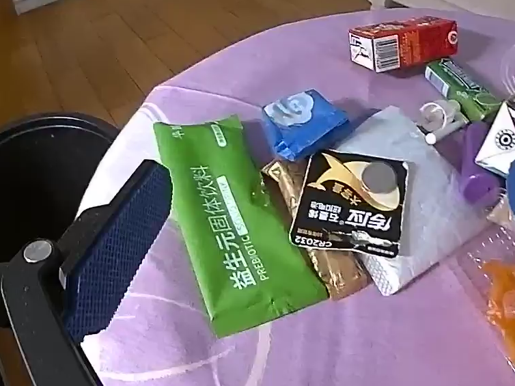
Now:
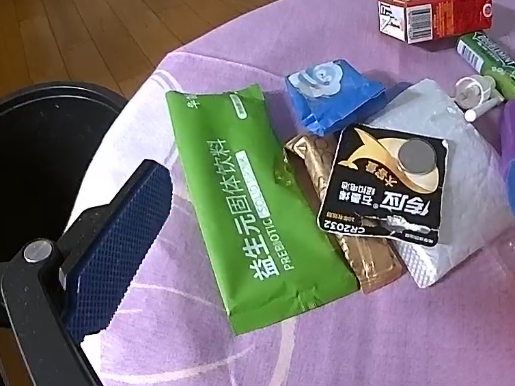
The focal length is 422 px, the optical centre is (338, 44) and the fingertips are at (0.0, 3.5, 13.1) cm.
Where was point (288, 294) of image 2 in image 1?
[264, 301]
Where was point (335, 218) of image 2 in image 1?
[305, 233]
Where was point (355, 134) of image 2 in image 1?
[323, 158]
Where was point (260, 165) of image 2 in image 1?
[239, 188]
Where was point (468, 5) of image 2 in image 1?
[433, 34]
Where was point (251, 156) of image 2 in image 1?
[230, 180]
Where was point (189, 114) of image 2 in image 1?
[174, 143]
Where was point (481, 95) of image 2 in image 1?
[445, 119]
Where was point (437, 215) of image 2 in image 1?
[398, 230]
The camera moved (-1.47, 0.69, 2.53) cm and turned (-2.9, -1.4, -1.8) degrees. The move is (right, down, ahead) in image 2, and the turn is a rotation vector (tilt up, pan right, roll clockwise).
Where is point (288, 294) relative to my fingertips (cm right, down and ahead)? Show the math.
In image 1: (264, 301)
Lens distortion: too large to triangulate
Depth ≈ 16.9 cm
Right of the camera ≈ -2.3 cm
Down from the camera ≈ 11.5 cm
Offset = (right, down, depth) - fingertips = (-2.3, 11.5, 16.9) - (0.0, 3.5, 13.1) = (-2.3, 8.0, 3.8) cm
Would closing now pinch that exact spot? no
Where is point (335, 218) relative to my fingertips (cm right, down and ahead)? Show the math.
In image 1: (305, 233)
Lens distortion: too large to triangulate
Depth ≈ 19.8 cm
Right of the camera ≈ -0.1 cm
Down from the camera ≈ 8.7 cm
Offset = (right, down, depth) - fingertips = (-0.1, 8.7, 19.8) - (0.0, 3.5, 13.1) = (-0.1, 5.2, 6.7) cm
Would closing now pinch that exact spot? no
